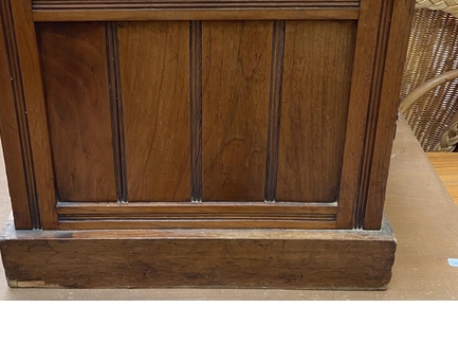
the plinth base at (200, 259) len: 47.0 cm
lens-to-wooden commode at (196, 79) distance: 98.1 cm
